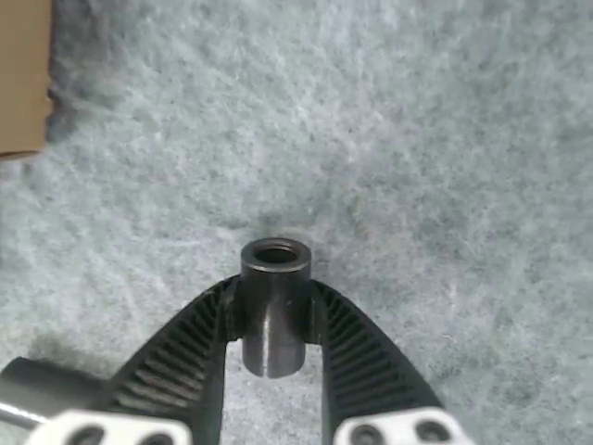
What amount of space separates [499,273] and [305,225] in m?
0.065

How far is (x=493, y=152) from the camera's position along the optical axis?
0.126 metres

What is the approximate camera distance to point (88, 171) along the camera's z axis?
0.123m

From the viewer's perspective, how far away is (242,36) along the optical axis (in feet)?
0.384

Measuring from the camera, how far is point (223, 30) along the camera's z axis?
117 mm

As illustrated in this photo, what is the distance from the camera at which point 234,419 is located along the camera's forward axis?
0.145 meters

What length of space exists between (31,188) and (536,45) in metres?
0.153

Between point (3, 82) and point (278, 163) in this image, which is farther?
point (278, 163)

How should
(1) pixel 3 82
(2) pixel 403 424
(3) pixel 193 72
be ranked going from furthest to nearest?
1. (3) pixel 193 72
2. (1) pixel 3 82
3. (2) pixel 403 424

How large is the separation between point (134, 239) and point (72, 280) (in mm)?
24

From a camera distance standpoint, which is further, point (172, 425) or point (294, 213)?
point (294, 213)

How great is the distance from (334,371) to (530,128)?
0.305ft

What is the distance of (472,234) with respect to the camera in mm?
132

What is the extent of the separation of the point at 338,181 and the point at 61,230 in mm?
85

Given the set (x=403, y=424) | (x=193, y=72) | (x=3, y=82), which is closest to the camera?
(x=403, y=424)

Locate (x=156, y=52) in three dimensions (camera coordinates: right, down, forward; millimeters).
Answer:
(-42, -48, 117)

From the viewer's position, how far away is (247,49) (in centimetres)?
11.8

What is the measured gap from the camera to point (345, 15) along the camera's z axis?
0.383ft

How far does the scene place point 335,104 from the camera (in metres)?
0.122

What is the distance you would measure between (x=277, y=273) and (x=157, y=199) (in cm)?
4.7

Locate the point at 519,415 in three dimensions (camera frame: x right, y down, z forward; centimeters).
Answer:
(7.5, 6.8, 14.7)

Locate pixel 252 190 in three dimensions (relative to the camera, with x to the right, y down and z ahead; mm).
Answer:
(-16, -10, 127)
